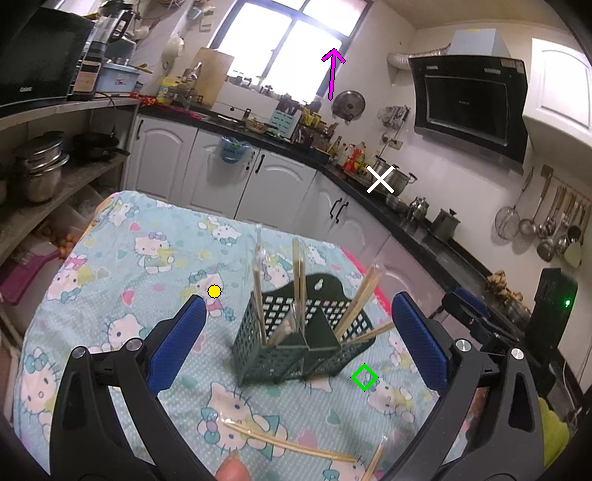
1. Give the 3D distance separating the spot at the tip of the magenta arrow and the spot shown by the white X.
Roughly 142 cm in a straight line.
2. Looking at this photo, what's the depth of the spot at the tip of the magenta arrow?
It's roughly 156 cm from the lens.
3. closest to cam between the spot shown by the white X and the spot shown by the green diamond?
Pretty sure it's the spot shown by the green diamond.
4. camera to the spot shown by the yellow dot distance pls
Around 38 cm.
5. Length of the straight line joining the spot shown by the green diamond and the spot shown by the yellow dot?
Best guess: 32 cm.
